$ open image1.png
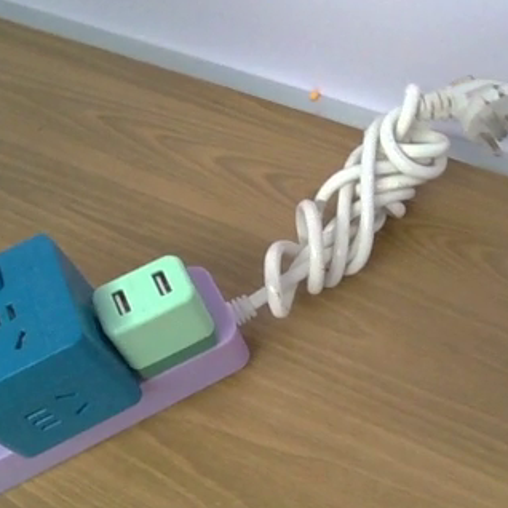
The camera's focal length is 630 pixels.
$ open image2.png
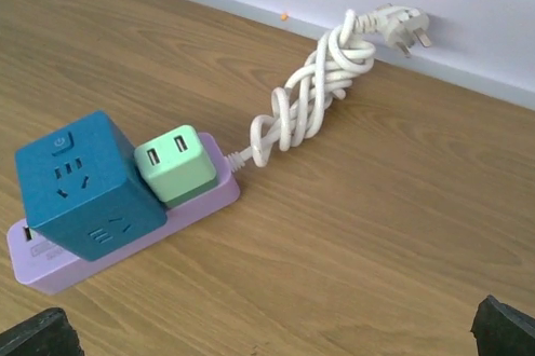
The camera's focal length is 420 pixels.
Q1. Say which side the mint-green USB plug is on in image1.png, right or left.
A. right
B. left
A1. B. left

